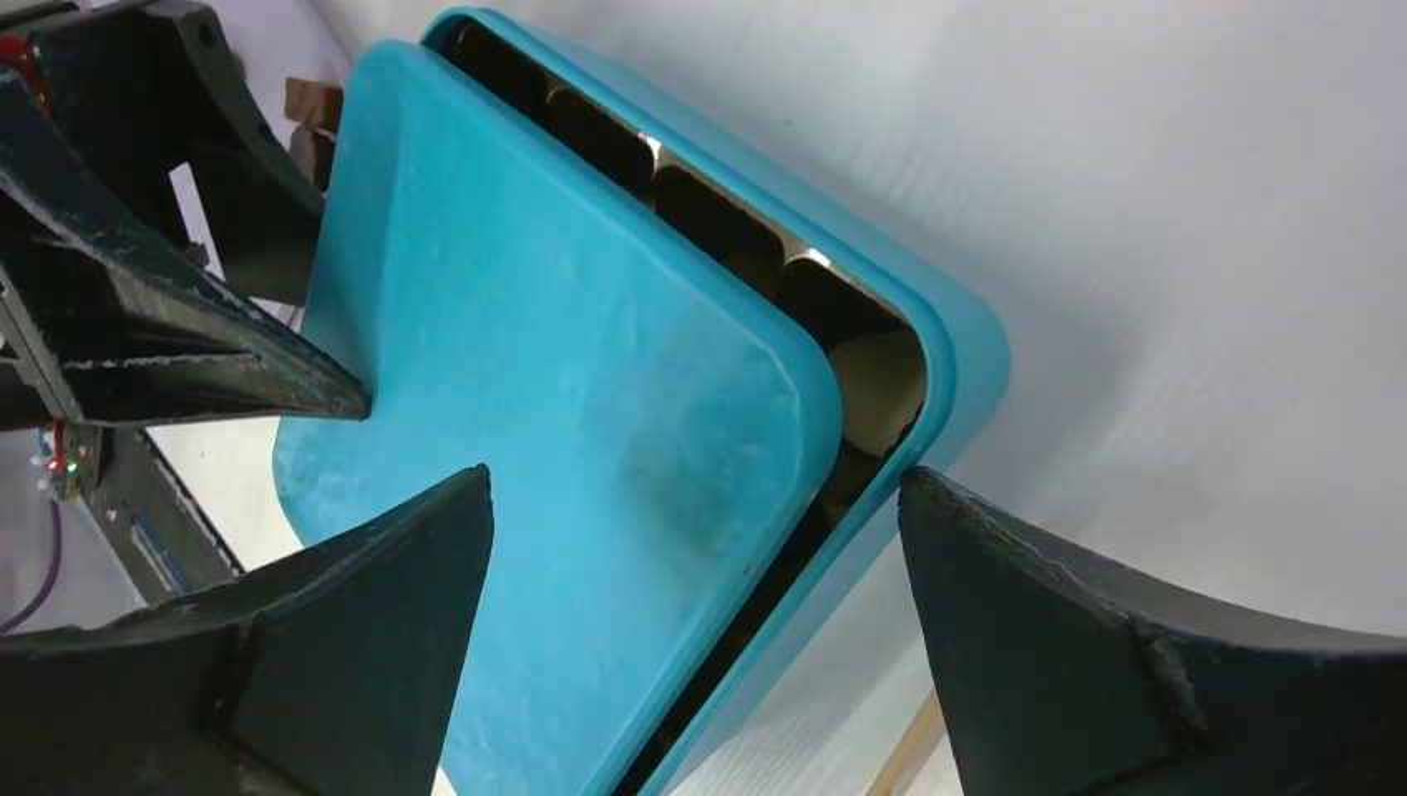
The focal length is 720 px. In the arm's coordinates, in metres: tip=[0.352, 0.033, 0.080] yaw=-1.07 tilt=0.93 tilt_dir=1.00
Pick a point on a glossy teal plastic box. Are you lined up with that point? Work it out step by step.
Glossy teal plastic box: at (569, 355)
Going straight down, the gripper lands at: (692, 481)
Gap right in the picture ≈ -0.034 m
Gap up in the picture ≈ 0.025 m
Picture right, in the arm's axes = (cos(yaw), sin(yaw)) = (cos(-1.07), sin(-1.07)) = (0.480, -0.877)
Picture up, in the arm's axes = (-sin(yaw), cos(yaw)) = (0.877, 0.480)
Move = gap right * picture right + gap up * picture up = -0.034 * (0.480, -0.877) + 0.025 * (0.877, 0.480) = (0.006, 0.042) m
Goal = tip + move = (0.352, 0.033) + (0.006, 0.042) = (0.358, 0.075) m
Distance to move = sqrt(0.006^2 + 0.042^2) = 0.042 m
Lined up (within 0.02 m)? 0.042 >= 0.02, so no
